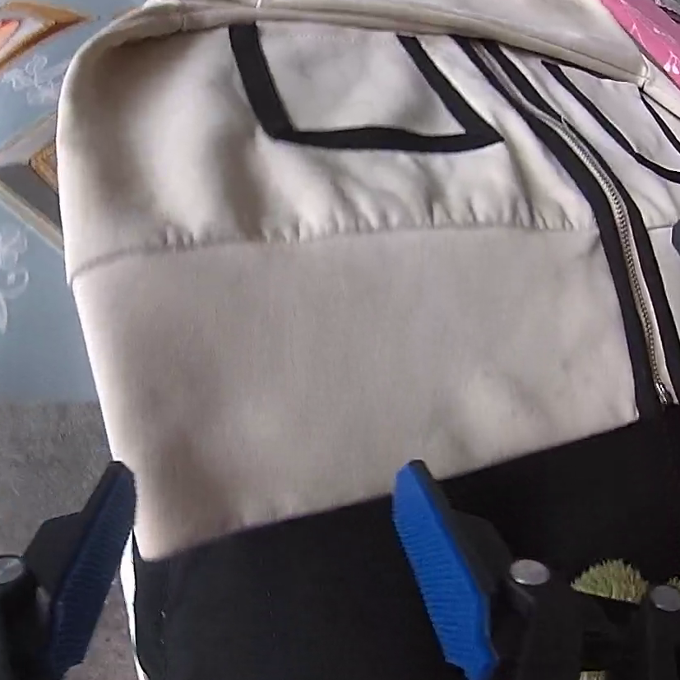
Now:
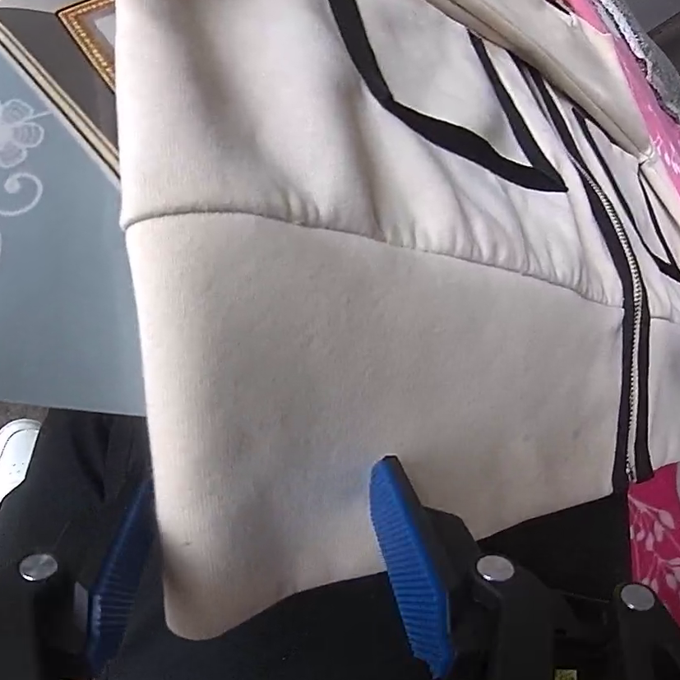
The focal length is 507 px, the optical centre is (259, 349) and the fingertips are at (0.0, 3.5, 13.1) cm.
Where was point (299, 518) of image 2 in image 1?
[229, 462]
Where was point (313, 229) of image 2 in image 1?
[190, 251]
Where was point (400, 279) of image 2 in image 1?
[277, 267]
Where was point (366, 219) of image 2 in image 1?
[238, 230]
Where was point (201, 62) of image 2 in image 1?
[112, 165]
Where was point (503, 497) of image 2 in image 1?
[470, 437]
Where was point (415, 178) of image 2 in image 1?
[298, 184]
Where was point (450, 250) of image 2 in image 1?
[332, 231]
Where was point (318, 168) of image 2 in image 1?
[197, 206]
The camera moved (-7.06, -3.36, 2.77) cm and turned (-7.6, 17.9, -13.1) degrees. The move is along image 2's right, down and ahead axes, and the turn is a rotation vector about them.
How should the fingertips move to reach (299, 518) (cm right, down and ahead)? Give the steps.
In image 1: (229, 462)
Lens distortion: small
Without the rotation = (229, 462) rotated by (7.6, -17.9, 13.1) degrees = (46, 370)
Shift in x = 46 - 299 = -253 px
Pixels from centre = 46 - 259 = -213 px
Depth = (focal length * move right - pixels from centre * move ahead) / shift = (507 * (-7.06) - (-213) * 2.77) / (-253) = (-3579.42 - (-590.01)) / (-253) = -2989.41 / (-253) = 11.8 cm
Right of the camera ~ 1.0 cm
Down from the camera ~ 4.1 cm
Offset = (right, down, depth) - fingertips = (1.0, 4.1, 11.8) - (0.0, 3.5, 13.1) = (1.0, 0.6, -1.3) cm
Is that point where the fingertips would close? yes
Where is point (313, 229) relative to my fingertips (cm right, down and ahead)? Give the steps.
In image 1: (190, 251)
Lens distortion: small
Without the rotation = (190, 251) rotated by (7.6, -17.9, 13.1) degrees = (47, 131)
Shift in x = 47 - 313 = -266 px
Pixels from centre = 47 - 259 = -212 px
Depth = (focal length * move right - pixels from centre * move ahead) / shift = (507 * (-7.06) - (-212) * 2.77) / (-266) = (-3579.42 - (-587.24)) / (-266) = -2992.18 / (-266) = 11.2 cm
Right of the camera = (x - centre x) * depth / focal length = (313 - 259) * 11.2 / 507 = 1.2 cm
Down from the camera = (y - centre y) * depth / focal length = (229 - 349) * 11.2 / 507 = -2.7 cm
Offset = (right, down, depth) - fingertips = (1.2, -2.7, 11.2) - (0.0, 3.5, 13.1) = (1.2, -6.2, -1.9) cm
Is that point where the fingertips would close? no
